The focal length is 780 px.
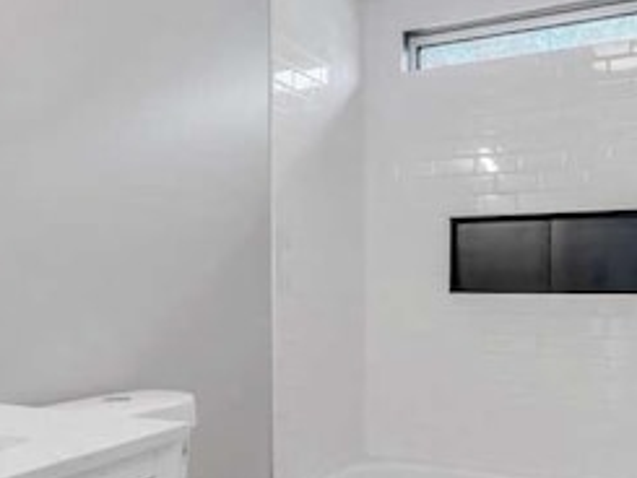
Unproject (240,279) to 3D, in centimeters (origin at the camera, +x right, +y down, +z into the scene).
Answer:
(-24, 12, 232)

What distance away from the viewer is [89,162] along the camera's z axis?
172 centimetres

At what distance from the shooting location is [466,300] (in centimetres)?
317

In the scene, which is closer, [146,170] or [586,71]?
[146,170]

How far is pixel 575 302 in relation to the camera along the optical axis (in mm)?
3016

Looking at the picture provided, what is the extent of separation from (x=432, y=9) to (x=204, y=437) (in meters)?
2.05

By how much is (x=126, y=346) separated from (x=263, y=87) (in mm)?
1058

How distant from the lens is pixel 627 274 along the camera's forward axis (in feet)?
9.55

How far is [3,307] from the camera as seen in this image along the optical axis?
57.5 inches

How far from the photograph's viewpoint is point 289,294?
264 centimetres

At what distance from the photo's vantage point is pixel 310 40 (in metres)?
2.89

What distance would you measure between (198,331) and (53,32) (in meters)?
0.86

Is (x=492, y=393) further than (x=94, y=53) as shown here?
Yes

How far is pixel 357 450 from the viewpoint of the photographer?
3.18 m

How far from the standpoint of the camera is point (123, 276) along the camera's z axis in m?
1.81

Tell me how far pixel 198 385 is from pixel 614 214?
1682 mm

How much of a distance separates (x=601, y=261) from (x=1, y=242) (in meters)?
2.19

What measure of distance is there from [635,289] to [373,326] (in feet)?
3.24

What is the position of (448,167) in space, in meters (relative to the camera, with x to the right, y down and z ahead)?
(0.50, -0.27, 3.23)

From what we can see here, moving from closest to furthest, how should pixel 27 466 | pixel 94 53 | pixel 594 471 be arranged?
pixel 27 466 < pixel 94 53 < pixel 594 471

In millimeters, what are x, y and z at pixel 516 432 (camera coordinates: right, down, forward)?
(738, 748, 3048)

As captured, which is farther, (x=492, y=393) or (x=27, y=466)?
(x=492, y=393)

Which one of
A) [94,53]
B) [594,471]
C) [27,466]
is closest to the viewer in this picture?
[27,466]
